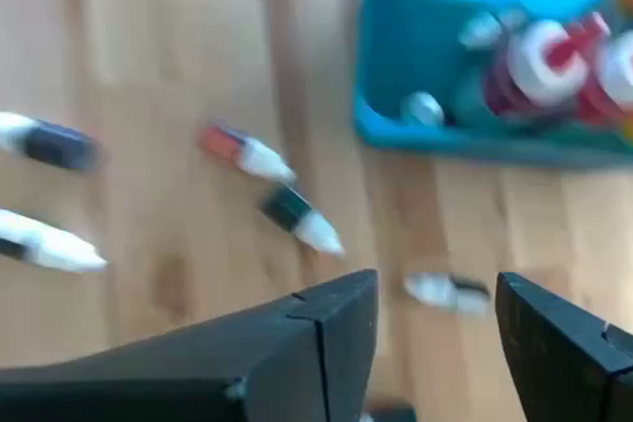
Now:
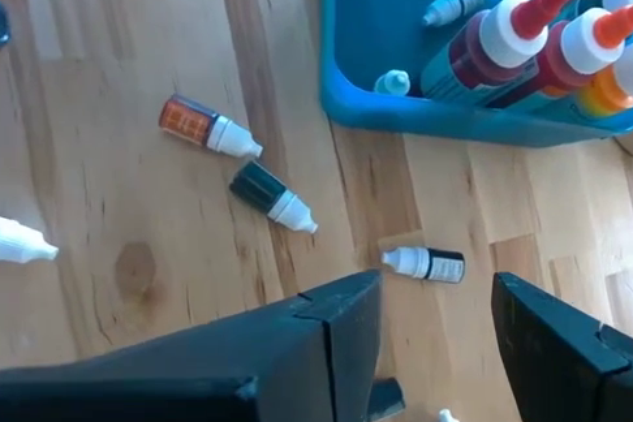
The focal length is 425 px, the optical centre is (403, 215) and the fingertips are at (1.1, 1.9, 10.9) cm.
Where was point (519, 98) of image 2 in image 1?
[553, 124]
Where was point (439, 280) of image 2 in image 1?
[466, 310]
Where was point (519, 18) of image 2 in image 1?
[548, 52]
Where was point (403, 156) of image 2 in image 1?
[433, 181]
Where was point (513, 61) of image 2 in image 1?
[545, 92]
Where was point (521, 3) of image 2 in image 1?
[550, 37]
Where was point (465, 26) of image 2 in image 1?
[497, 54]
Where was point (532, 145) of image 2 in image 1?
[570, 171]
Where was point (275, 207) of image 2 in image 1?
[299, 227]
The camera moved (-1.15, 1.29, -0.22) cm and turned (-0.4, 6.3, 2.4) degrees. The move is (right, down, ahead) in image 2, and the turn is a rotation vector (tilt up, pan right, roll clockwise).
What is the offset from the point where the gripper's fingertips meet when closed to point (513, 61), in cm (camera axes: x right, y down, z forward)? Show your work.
Same point in image 1: (545, 92)
Lens distortion: small
With the camera's turn undone = (545, 92) rotated by (0.4, -6.3, -2.4) degrees = (490, 88)
Parallax in y = 88 - 61 = 27 px
Pixels from centre = 88 - 215 = -127 px
Depth = (focal length × move down - pixels from centre × move ahead) / parallax = (425 × 1.29 - (-127) × (-0.22)) / 27 = (548.25 - 27.94) / 27 = 520.31 / 27 = 19.3 cm
Right of the camera = (x - centre x) × depth / focal length = (513 - 403) × 19.3 / 425 = 5.0 cm
Down from the camera = (y - centre y) × depth / focal length = (61 - 215) × 19.3 / 425 = -7.0 cm
Offset = (right, down, depth) - fingertips = (5.0, -7.0, 19.3) - (1.1, 1.9, 10.9) = (3.9, -8.9, 8.4) cm
Between the fingers? no
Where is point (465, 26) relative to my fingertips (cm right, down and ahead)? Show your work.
Same point in image 1: (497, 54)
Lens distortion: small
With the camera's turn undone = (497, 54) rotated by (0.4, -6.3, -2.4) degrees = (442, 51)
Parallax in y = 51 - 26 = 25 px
Pixels from centre = 51 - 215 = -164 px
Depth = (focal length × move down - pixels from centre × move ahead) / parallax = (425 × 1.29 - (-164) × (-0.22)) / 25 = (548.25 - 36.08) / 25 = 512.17 / 25 = 20.5 cm
Right of the camera = (x - centre x) × depth / focal length = (465 - 403) × 20.5 / 425 = 3.0 cm
Down from the camera = (y - centre y) × depth / focal length = (26 - 215) × 20.5 / 425 = -9.1 cm
Offset = (right, down, depth) - fingertips = (3.0, -9.1, 20.5) - (1.1, 1.9, 10.9) = (1.9, -11.0, 9.6) cm
Between the fingers? no
